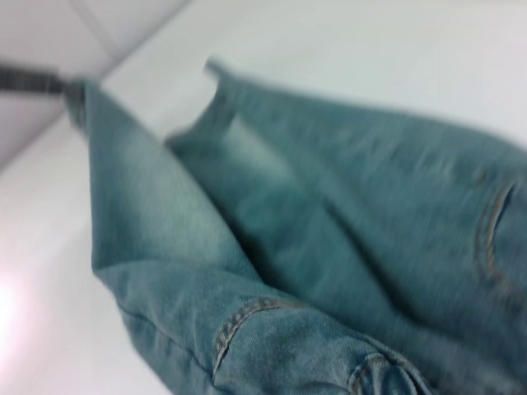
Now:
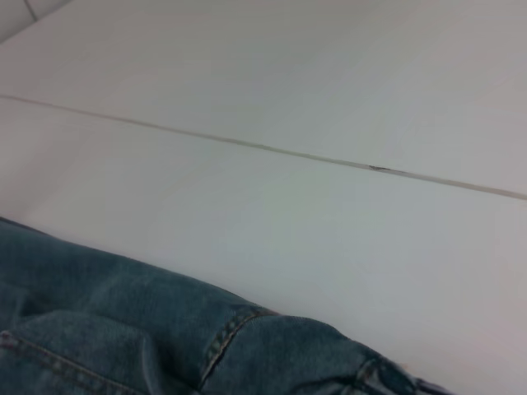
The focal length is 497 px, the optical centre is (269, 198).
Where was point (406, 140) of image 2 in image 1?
out of view
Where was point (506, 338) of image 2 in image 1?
out of view
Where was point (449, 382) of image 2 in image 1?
out of view
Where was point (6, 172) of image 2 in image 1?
[262, 57]
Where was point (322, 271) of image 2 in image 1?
out of view
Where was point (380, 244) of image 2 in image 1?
out of view
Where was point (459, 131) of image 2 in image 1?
out of view
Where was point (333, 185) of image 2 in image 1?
out of view
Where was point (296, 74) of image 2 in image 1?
out of view
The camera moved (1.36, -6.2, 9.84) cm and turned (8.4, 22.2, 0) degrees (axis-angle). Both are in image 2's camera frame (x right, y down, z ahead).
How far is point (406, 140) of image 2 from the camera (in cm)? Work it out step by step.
Match in image 1: out of view, so can't triangulate
Depth by eye ≈ 40.0 cm
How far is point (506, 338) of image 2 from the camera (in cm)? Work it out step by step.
Match in image 1: out of view, so can't triangulate
Depth by eye ≈ 25.9 cm
